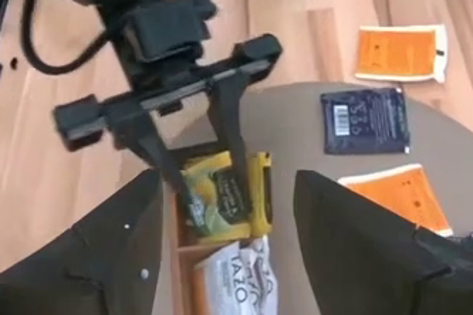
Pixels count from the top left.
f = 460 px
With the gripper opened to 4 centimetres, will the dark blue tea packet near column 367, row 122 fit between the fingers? no
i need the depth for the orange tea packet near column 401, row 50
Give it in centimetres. approximately 45.7 centimetres
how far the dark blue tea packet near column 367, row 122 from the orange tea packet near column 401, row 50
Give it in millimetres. approximately 89 millimetres
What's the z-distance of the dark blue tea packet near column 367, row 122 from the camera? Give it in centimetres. approximately 42.9 centimetres
